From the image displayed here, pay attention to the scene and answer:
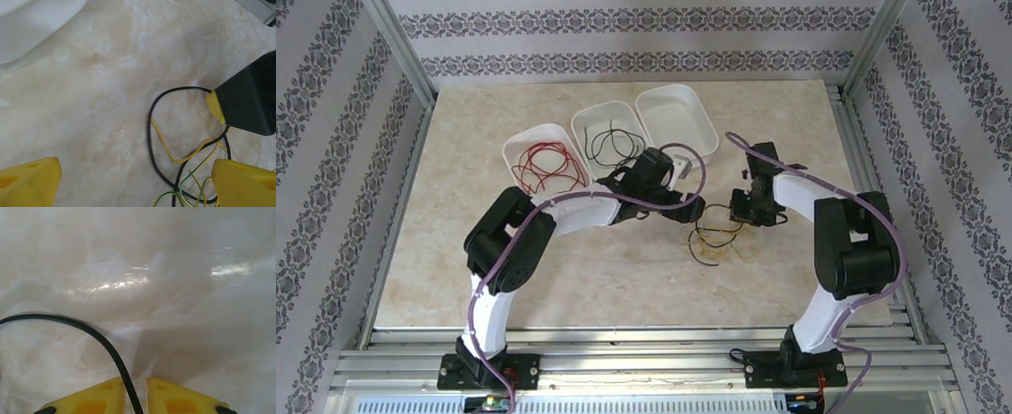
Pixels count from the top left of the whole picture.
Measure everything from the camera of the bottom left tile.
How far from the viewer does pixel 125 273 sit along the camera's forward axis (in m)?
0.082

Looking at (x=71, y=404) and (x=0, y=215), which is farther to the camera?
(x=0, y=215)

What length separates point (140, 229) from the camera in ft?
0.251

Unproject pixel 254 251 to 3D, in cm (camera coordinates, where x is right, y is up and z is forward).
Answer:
(4.3, 2.2, 7.2)

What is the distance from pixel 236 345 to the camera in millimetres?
82

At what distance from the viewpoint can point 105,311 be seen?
0.088 m

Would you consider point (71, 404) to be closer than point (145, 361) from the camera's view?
Yes

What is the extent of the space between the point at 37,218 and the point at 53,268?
21 millimetres

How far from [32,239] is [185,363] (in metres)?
0.087

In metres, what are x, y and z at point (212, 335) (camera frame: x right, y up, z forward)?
(0.031, -0.010, 0.082)

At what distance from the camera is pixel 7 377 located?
10.8 centimetres

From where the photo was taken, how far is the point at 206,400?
68mm

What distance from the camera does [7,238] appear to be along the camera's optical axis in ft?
0.285

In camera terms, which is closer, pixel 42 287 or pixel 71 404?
pixel 71 404

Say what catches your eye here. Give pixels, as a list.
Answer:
- black cable [76,325]

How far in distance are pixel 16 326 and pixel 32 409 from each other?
0.051 meters

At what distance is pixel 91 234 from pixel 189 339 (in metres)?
0.060

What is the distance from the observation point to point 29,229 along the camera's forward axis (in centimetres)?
8.4
